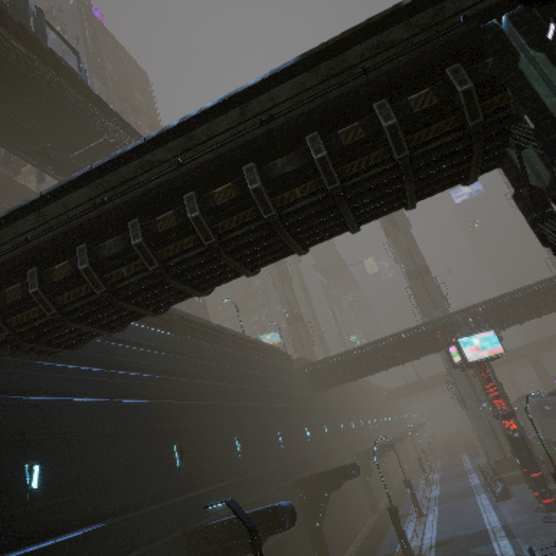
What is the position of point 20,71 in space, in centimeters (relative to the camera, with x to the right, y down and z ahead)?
(-1081, -871, 1825)

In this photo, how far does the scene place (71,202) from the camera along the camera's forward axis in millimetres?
9649

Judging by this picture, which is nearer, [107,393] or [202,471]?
[107,393]

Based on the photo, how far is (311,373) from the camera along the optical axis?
37.6m

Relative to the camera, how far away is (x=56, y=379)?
40.3 ft

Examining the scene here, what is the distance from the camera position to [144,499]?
14280 mm

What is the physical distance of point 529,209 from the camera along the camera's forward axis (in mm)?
9901

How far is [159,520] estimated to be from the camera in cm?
1422

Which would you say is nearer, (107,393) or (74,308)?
(74,308)

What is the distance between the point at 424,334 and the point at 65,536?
29584mm

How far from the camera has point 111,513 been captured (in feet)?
42.9

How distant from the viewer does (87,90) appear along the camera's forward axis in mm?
21036

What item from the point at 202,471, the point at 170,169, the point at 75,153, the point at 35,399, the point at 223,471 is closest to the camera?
the point at 170,169

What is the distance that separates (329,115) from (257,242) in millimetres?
2934

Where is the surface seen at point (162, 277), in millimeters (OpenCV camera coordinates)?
(-2489, -51, 9716)

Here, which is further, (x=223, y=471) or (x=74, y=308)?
(x=223, y=471)

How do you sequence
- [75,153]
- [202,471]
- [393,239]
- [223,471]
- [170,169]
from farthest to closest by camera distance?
[393,239] → [75,153] → [223,471] → [202,471] → [170,169]

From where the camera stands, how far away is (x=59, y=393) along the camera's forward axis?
484 inches

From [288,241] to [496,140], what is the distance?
4398 millimetres

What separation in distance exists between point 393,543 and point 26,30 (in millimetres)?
32820

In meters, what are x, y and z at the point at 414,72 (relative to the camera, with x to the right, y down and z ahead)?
(2.42, -3.70, 8.13)

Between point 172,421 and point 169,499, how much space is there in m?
2.46

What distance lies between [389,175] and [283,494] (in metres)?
20.1
